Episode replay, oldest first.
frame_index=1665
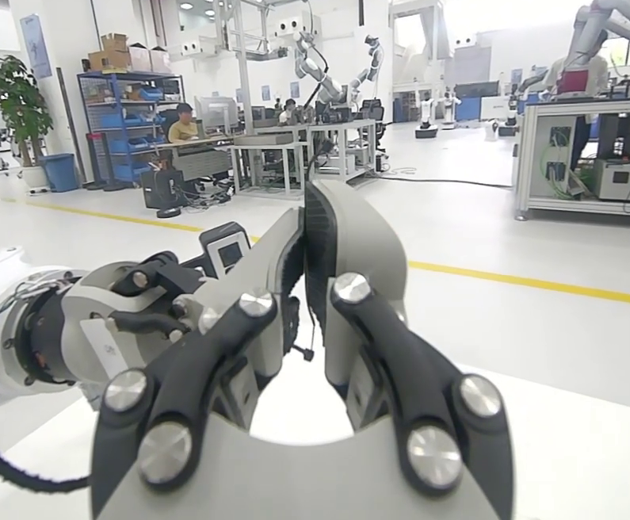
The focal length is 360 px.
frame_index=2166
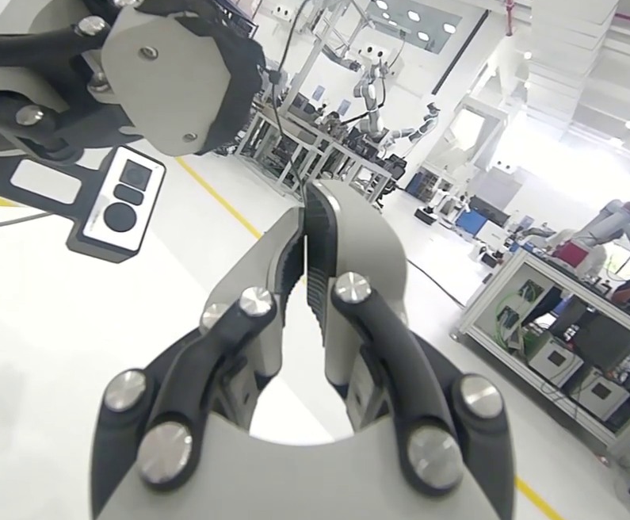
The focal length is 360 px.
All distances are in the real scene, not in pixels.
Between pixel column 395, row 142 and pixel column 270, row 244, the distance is 436.3 centimeters.
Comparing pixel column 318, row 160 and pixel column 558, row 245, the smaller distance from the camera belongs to pixel column 558, row 245.
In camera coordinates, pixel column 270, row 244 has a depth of 10.4 centimeters.
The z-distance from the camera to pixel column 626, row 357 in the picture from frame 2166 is 265.5 centimeters.
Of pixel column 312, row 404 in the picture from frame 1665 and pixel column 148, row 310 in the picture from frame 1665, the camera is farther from pixel column 312, row 404 in the picture from frame 1665.
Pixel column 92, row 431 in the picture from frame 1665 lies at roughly 44.6 centimeters from the camera.
